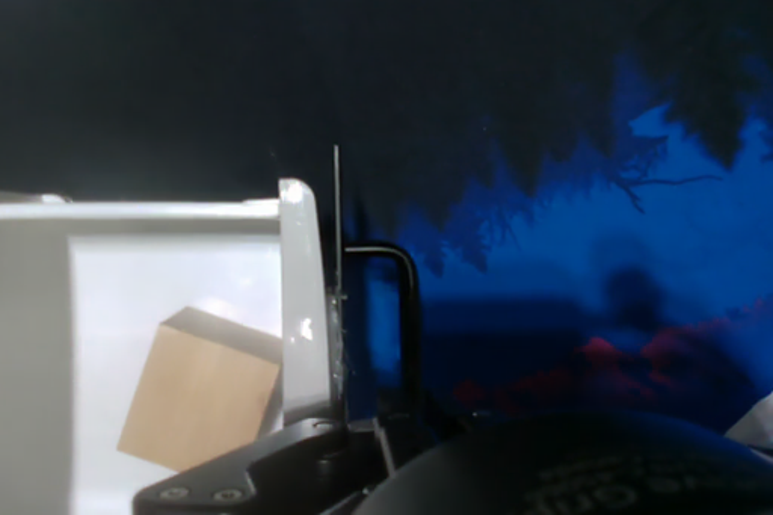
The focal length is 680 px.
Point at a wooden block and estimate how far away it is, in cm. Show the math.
Pixel: (204, 408)
Endpoints: (142, 375), (272, 419)
Size in pixels = √((272 - 142)² + (419 - 375)²) = 137 px
Physical size ≈ 5.1 cm
Distance = focal length × physical size / size in pixels = 680 × 5.1 / 137 = 25.3 cm
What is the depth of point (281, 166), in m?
0.401
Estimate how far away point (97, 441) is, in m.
0.305
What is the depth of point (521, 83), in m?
0.389
